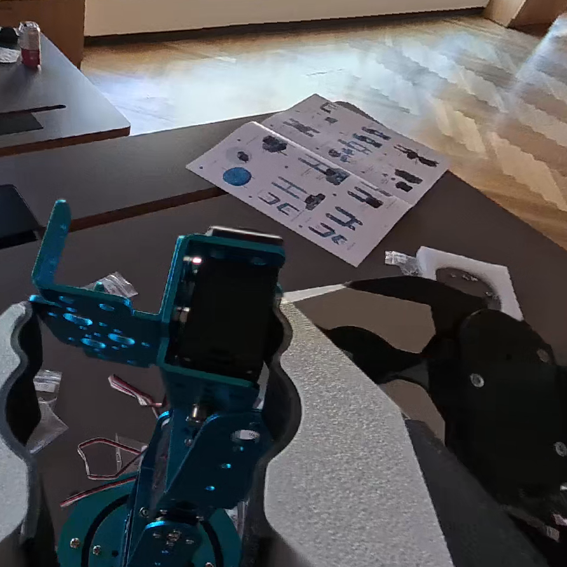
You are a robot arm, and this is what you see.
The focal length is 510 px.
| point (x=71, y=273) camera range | 54.2cm |
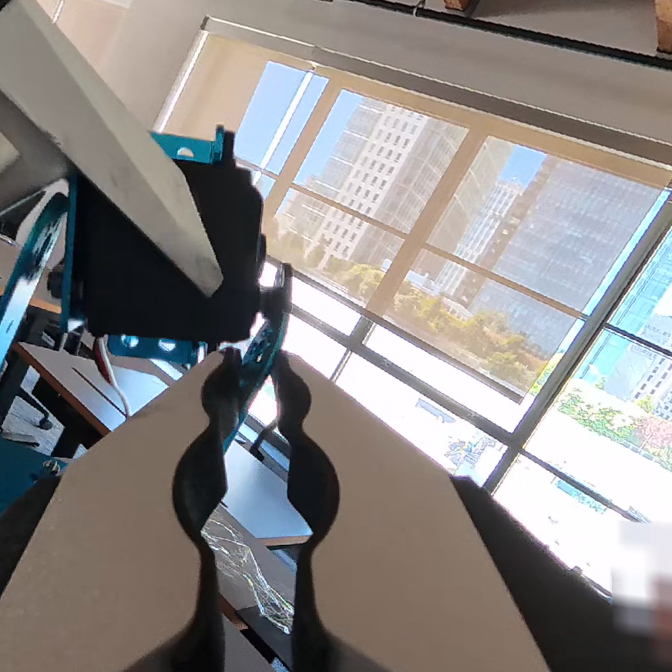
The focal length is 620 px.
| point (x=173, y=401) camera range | 10.9cm |
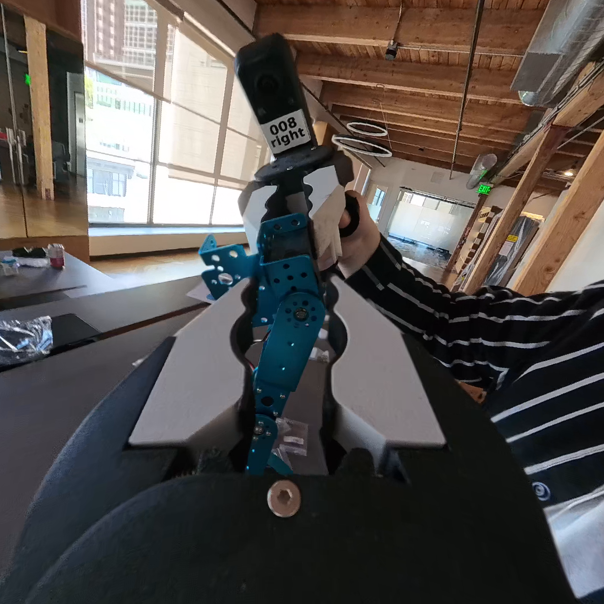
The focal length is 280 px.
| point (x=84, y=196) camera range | 257.0cm |
